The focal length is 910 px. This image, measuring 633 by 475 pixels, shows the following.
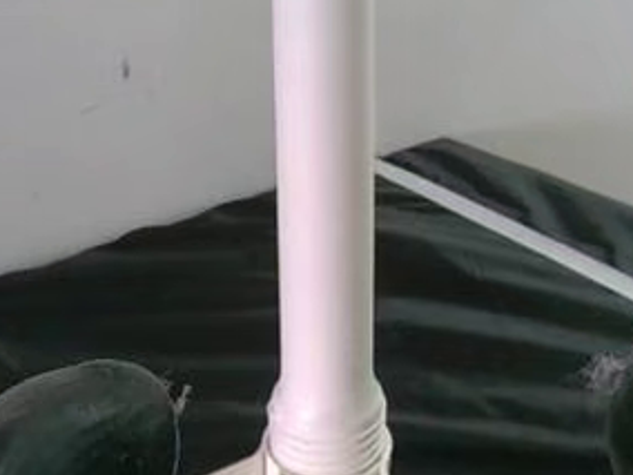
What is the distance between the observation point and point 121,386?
0.087 metres

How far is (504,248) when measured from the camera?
0.736m

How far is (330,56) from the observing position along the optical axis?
0.278m

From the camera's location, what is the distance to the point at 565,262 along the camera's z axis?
2.365 ft

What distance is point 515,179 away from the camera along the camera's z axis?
0.850 metres

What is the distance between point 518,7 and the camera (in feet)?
2.814

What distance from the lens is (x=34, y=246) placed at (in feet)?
2.134

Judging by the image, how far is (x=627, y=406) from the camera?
9.7 centimetres
